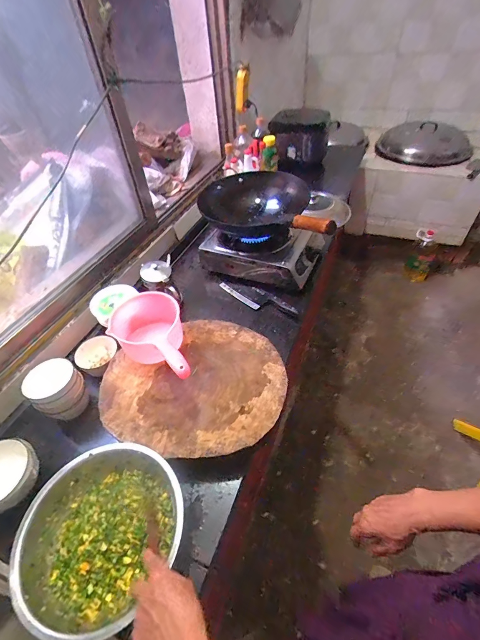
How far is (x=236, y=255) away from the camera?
0.985 metres

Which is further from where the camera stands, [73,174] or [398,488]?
[398,488]

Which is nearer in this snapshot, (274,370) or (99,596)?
(99,596)

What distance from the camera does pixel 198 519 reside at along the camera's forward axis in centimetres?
59.2

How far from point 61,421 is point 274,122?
1455 millimetres

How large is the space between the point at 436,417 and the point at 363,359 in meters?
0.408

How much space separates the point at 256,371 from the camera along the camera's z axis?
28.60 inches

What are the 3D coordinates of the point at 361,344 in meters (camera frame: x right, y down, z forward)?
(0.637, 0.130, 1.647)

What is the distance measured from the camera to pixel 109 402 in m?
0.691

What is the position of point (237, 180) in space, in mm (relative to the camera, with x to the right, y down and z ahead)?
(-8, -483, 1082)

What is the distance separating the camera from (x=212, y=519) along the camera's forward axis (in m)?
0.599

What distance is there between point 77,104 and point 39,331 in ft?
5.388

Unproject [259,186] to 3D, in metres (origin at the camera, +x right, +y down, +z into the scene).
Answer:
(0.065, -0.449, 1.056)

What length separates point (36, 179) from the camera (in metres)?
1.010

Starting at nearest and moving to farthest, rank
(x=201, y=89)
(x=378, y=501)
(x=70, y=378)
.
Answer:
(x=378, y=501) → (x=70, y=378) → (x=201, y=89)

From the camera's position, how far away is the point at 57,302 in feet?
2.722

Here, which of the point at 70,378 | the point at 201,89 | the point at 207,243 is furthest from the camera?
the point at 201,89

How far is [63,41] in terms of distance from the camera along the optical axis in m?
1.508

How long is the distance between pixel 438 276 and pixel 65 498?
6.722 feet

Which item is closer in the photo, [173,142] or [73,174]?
[73,174]

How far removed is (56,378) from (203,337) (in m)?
0.344

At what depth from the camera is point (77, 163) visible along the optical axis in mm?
1129

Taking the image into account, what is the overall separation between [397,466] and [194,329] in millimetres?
1095
